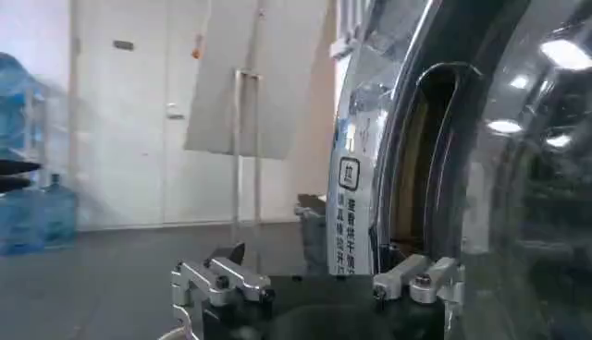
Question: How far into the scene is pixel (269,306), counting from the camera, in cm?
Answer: 12.6cm

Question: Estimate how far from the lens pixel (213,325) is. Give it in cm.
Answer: 11.7cm

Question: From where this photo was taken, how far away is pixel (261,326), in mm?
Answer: 112mm

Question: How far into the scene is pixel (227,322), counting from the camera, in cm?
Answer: 11.4cm

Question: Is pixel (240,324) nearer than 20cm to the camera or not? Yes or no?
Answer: yes

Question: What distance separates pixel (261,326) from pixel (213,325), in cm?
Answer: 2.0cm

